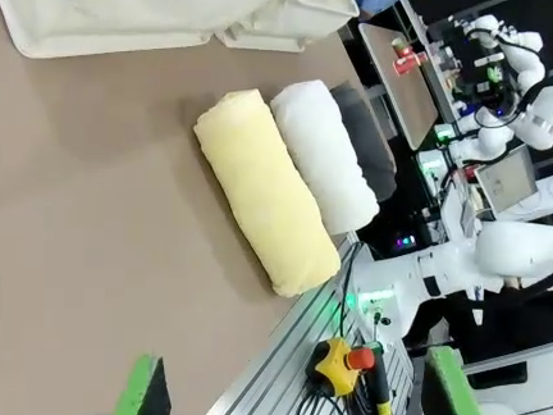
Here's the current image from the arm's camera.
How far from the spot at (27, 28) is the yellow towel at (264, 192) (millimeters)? Roughly 264mm
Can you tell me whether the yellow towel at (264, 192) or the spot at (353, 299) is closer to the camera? The yellow towel at (264, 192)
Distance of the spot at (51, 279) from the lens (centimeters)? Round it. Roughly 28cm
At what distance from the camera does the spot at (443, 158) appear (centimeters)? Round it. Roughly 203cm
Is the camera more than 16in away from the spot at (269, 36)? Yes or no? Yes
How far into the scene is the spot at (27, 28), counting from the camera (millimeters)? Roughly 308mm
